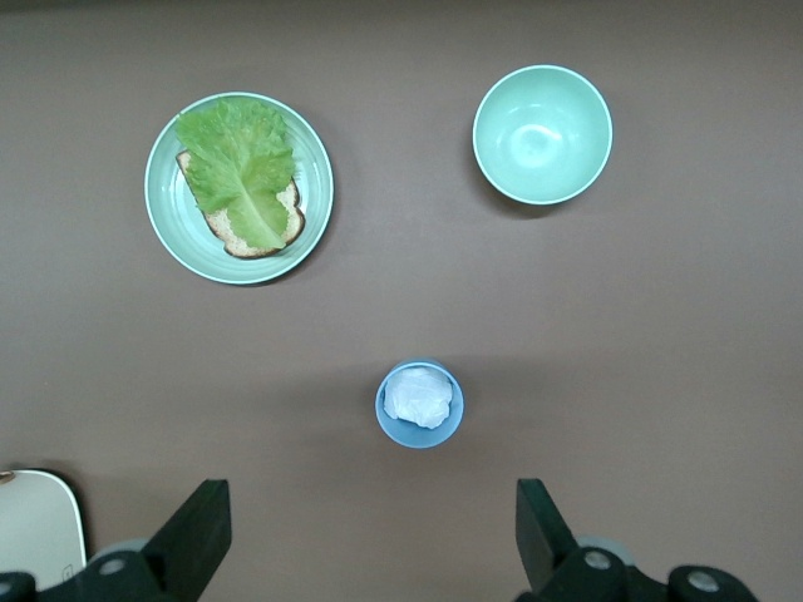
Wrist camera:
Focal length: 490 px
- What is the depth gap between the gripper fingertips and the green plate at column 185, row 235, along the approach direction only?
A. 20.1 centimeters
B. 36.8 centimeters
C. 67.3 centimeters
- B.
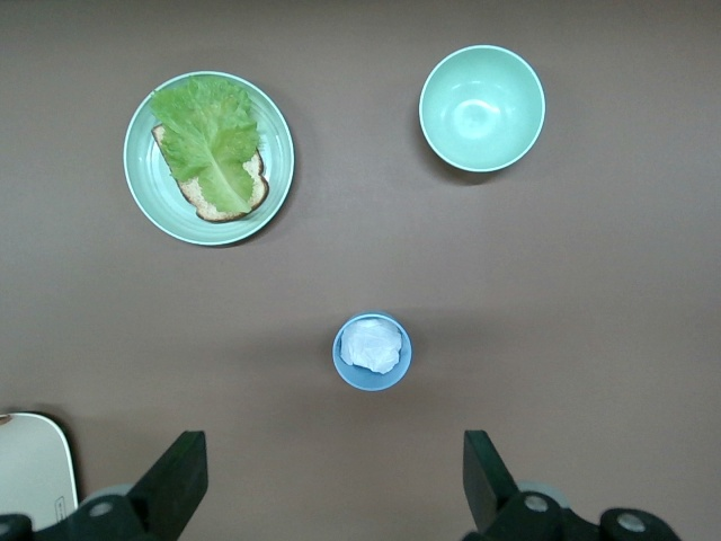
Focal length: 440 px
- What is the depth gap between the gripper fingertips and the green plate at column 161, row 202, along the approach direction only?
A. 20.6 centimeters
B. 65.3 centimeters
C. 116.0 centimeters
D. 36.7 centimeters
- D.
